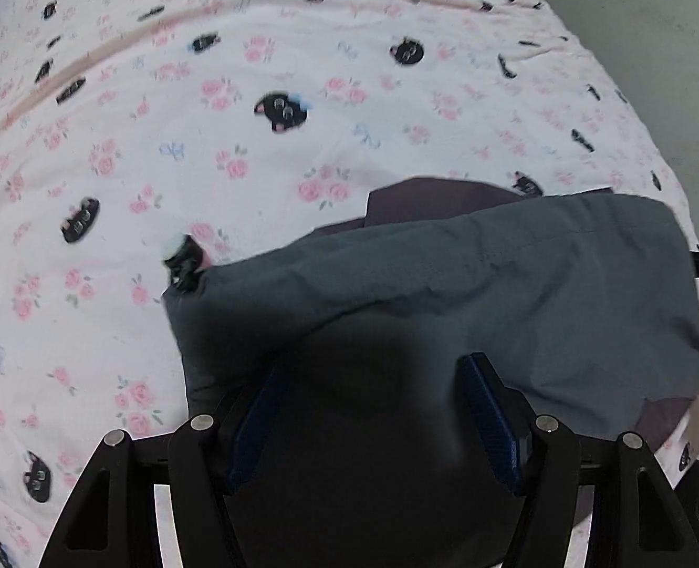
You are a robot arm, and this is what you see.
The spot at pixel (427, 446): more than 200 millimetres from the lens or not?
no
how far away is the spot at pixel (565, 53) from the spot at pixel (408, 420)
I get 560 millimetres.
In this picture, how far from the camera is the spot at pixel (211, 430)?
Depth: 70 millimetres.
The spot at pixel (106, 362) is how far from the camera?
Approximately 118 millimetres.
Please identify which of the spot at pixel (408, 420) and the spot at pixel (570, 432) is nearest the camera.
The spot at pixel (570, 432), it seems.
